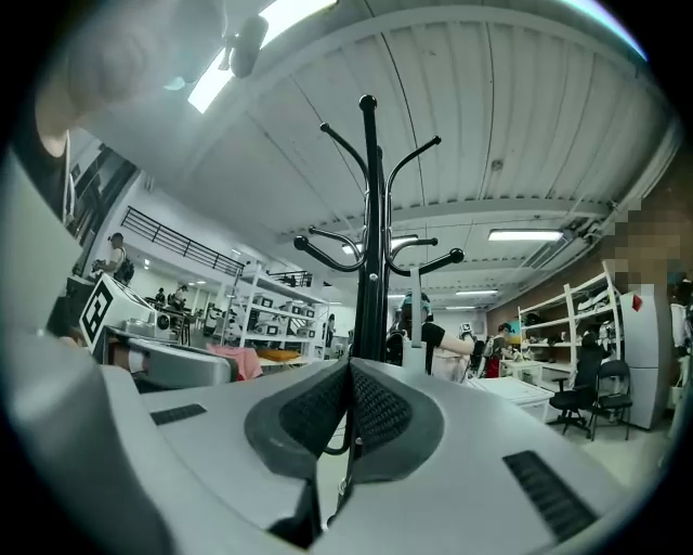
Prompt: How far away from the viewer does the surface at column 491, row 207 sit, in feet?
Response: 5.2 ft

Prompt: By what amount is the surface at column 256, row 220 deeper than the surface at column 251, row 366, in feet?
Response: 3.1 ft

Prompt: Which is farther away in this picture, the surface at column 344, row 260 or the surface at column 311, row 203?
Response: the surface at column 344, row 260

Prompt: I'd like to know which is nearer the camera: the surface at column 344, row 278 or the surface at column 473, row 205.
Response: the surface at column 473, row 205

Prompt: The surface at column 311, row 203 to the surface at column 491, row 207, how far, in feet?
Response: 8.0 ft

